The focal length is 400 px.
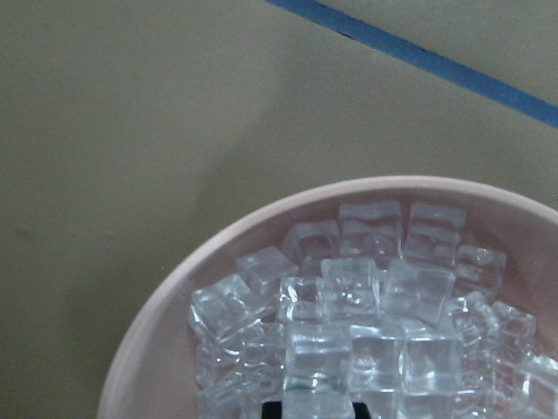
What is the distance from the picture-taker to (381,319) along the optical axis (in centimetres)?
16.3

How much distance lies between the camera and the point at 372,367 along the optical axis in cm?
16.7

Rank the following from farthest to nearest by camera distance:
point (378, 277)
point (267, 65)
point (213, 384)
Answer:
point (267, 65)
point (213, 384)
point (378, 277)

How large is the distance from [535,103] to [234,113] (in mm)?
159

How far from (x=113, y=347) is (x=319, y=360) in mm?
133

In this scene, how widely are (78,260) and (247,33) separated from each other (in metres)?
0.16

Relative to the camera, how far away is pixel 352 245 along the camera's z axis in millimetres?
166

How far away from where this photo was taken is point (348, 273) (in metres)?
0.16

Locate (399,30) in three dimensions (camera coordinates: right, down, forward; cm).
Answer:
(6.2, -9.3, 21.0)

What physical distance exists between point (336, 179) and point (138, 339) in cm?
13.1

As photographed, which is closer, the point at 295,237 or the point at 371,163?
the point at 295,237

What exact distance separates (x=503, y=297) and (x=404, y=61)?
12.6 cm

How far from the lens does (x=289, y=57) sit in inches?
8.37

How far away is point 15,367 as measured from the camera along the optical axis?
23.6 centimetres

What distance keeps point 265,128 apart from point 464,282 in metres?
0.12

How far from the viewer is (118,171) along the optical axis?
0.22m

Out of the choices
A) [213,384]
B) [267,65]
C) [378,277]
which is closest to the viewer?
[378,277]

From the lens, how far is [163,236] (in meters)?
0.23

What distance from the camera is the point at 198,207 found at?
22.3 centimetres

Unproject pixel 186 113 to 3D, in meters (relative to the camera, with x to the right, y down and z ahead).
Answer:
(-0.051, -0.051, 0.218)

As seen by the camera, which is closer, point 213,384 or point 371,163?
point 213,384

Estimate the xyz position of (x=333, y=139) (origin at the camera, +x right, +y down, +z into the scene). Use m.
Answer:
(0.029, -0.037, 0.217)

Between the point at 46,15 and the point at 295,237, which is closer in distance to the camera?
the point at 295,237
